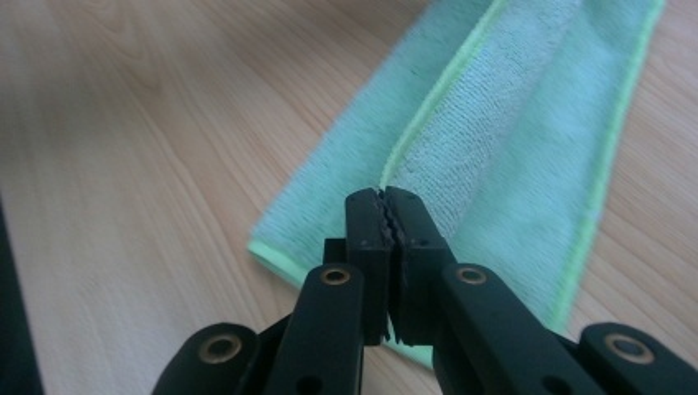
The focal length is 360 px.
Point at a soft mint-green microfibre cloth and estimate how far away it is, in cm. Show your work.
Pixel: (504, 171)
Endpoints: (351, 105), (607, 180)
Size in the image = sqrt((607 - 351)**2 + (180 - 105)**2) = 267 px
Physical size ~ 13.1 cm
Distance = focal length * physical size / size in the image = 360 * 13.1 / 267 = 17.7 cm
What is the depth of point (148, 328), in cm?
14.9
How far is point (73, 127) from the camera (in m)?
0.213
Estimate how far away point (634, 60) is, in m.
0.196
